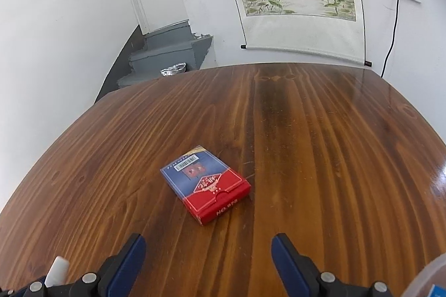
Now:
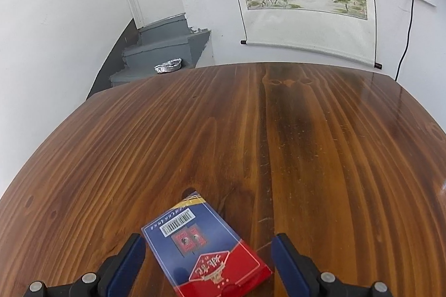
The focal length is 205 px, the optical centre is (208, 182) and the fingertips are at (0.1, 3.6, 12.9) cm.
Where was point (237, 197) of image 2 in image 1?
[229, 151]
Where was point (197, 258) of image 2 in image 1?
[199, 179]
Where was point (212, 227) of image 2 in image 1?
[210, 163]
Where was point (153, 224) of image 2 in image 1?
[169, 165]
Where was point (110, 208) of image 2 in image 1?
[132, 168]
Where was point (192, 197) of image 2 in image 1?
[197, 148]
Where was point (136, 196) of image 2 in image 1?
[154, 157]
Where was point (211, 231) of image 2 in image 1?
[209, 165]
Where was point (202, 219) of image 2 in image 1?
[203, 159]
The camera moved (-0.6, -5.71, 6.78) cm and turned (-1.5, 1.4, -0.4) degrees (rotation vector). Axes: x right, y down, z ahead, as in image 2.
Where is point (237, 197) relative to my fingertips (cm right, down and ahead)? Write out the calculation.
Match in image 1: (229, 151)
Lens distortion: small
Without the rotation = (229, 151) rotated by (1.5, -1.4, 0.4) degrees = (224, 146)
Disparity in y = 146 − 197 = -51 px
Pixels from centre = 146 − 182 = -36 px
Depth = (focal length × move down − pixels from centre × move ahead) ÷ disparity = (205 × (-5.71) − (-36) × 6.78) ÷ (-51) = (-1170.55 − (-244.08)) ÷ (-51) = -926.47 ÷ (-51) = 18.2 cm
Right of the camera = (x − centre x) × depth ÷ focal length = (237 − 208) × 18.2 ÷ 205 = 2.6 cm
Down from the camera = (y − centre y) × depth ÷ focal length = (197 − 182) × 18.2 ÷ 205 = 1.3 cm
From the fingertips = (right, down, depth) − fingertips = (2.6, 1.3, 18.2) − (0.1, 3.6, 12.9) = (2.5, -2.3, 5.3) cm
Between the fingers? no
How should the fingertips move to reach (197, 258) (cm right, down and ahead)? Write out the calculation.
Match in image 1: (199, 179)
Lens distortion: small
Without the rotation = (199, 179) rotated by (1.5, -1.4, 0.4) degrees = (194, 174)
Disparity in y = 174 − 258 = -84 px
Pixels from centre = 174 − 182 = -8 px
Depth = (focal length × move down − pixels from centre × move ahead) ÷ disparity = (205 × (-5.71) − (-8) × 6.78) ÷ (-84) = (-1170.55 − (-54.24)) ÷ (-84) = -1116.31 ÷ (-84) = 13.3 cm
Right of the camera ≈ -0.7 cm
Down from the camera ≈ 5.2 cm
From the fingertips = (right, down, depth) − fingertips = (-0.7, 5.2, 13.3) − (0.1, 3.6, 12.9) = (-0.8, 1.6, 0.4) cm
Between the fingers? maybe
